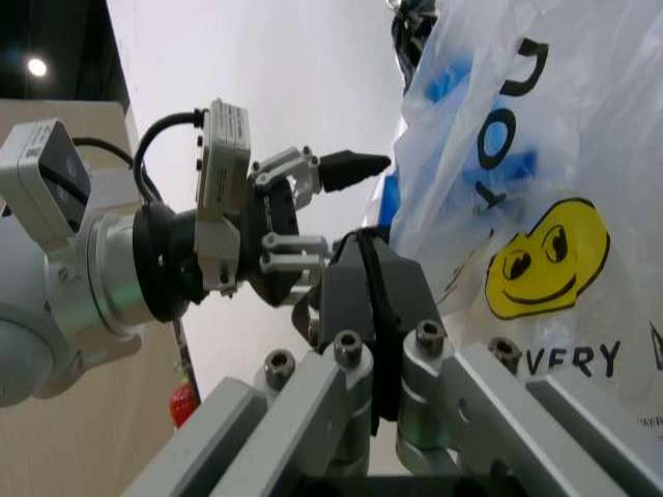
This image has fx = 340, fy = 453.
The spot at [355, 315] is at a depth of 10.2 centimeters.
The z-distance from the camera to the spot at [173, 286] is 23.9 centimeters.
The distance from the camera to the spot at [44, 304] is 22.6 centimeters.
